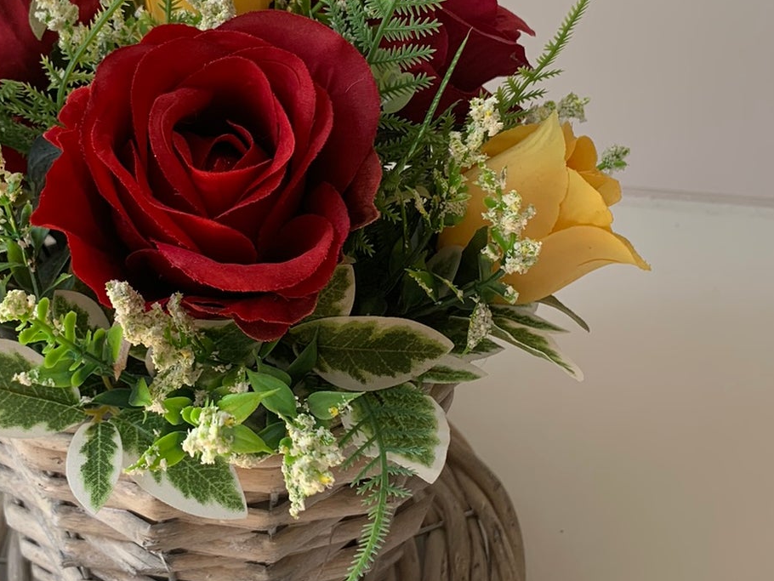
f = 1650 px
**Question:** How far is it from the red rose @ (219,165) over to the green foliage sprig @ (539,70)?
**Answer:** 0.132 meters.

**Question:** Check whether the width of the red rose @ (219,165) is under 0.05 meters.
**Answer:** No.

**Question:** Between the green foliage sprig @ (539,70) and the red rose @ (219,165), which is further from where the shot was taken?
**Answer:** The green foliage sprig.

